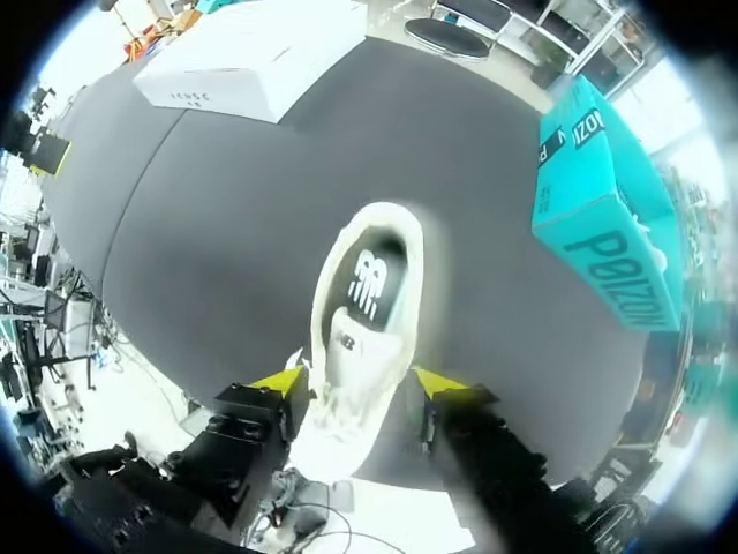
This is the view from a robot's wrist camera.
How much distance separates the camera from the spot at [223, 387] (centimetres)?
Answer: 24.5 centimetres
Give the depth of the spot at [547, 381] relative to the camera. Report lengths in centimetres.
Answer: 25.8 centimetres
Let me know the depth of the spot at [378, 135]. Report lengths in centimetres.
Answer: 27.9 centimetres
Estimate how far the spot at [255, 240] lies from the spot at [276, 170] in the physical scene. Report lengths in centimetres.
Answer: 9.4 centimetres
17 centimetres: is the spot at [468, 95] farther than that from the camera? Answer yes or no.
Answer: Yes
